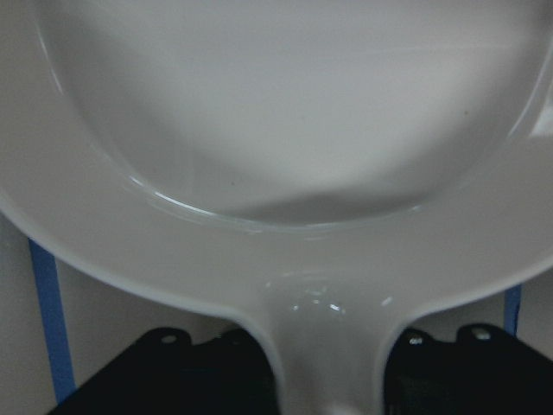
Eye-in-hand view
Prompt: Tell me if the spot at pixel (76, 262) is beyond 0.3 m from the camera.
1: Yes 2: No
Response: 2

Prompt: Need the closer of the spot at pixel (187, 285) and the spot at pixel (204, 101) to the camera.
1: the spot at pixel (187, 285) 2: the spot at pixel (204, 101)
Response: 1

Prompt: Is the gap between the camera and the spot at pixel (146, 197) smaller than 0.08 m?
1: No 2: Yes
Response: 1

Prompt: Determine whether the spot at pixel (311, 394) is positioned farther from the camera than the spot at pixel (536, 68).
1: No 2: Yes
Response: 1

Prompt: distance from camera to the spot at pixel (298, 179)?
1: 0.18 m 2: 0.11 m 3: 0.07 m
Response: 1

